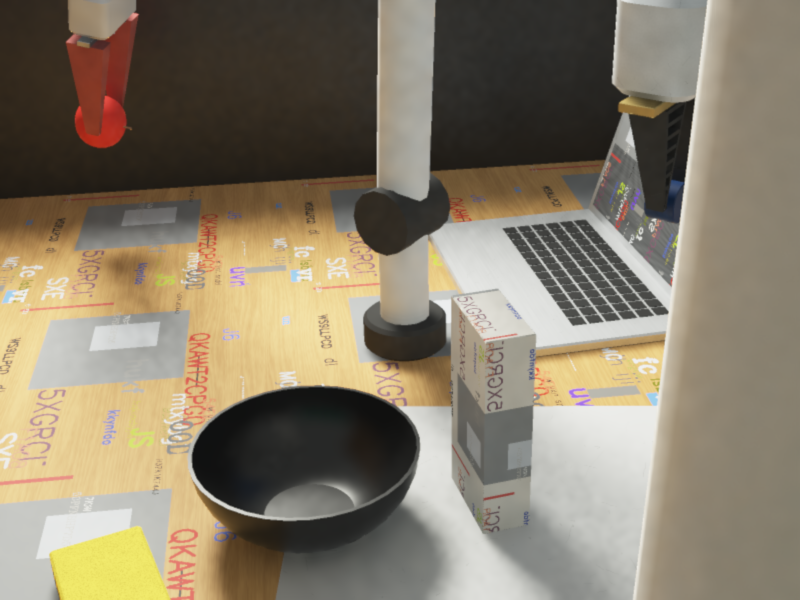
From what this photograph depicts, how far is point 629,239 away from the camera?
4.390 ft

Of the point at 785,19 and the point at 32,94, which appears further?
the point at 32,94

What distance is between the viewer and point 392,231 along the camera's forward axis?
3.531 feet

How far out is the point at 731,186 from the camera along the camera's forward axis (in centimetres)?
33.0

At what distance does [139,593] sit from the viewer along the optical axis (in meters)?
0.802

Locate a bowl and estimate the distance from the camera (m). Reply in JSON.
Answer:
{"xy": [305, 466], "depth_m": 0.965}

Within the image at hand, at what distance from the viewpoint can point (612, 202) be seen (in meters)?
1.394

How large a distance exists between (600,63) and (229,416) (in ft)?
2.901

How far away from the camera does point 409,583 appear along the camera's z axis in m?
0.846

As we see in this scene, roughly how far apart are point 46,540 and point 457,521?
0.335 meters

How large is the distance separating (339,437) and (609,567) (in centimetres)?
25.8

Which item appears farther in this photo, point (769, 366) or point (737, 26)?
point (769, 366)

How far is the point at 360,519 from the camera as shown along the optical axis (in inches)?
32.49

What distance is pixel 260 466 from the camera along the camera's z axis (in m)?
0.955

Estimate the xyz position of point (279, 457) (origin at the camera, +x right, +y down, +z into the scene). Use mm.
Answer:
(-105, 137, 965)

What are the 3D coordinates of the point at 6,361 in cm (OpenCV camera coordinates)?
(-41.2, 6.4, 116.0)

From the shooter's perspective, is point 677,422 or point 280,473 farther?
point 280,473

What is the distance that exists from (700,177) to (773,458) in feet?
0.328
